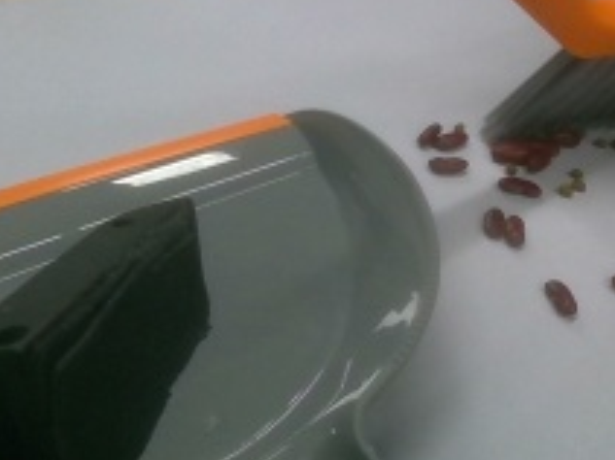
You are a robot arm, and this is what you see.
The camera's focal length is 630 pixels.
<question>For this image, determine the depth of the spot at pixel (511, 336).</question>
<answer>19.1 centimeters</answer>
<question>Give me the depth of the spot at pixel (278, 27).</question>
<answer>33.8 centimeters</answer>
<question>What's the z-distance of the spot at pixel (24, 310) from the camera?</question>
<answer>6.9 centimeters</answer>
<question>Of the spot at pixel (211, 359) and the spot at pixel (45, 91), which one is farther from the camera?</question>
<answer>The spot at pixel (45, 91)</answer>
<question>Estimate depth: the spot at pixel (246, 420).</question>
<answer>17.1 centimeters</answer>
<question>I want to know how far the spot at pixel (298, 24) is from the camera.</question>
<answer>34.1 centimeters</answer>
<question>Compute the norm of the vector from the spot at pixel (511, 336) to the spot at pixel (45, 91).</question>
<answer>21.4 centimeters</answer>
